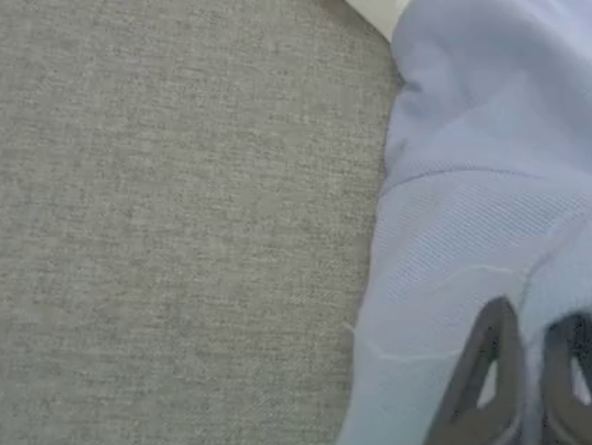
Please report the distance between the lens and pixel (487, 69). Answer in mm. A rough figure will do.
192 mm.
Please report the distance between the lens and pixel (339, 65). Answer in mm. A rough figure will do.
229 mm.
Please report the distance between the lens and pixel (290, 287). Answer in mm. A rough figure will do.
186 mm.
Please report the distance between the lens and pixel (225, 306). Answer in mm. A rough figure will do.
183 mm.
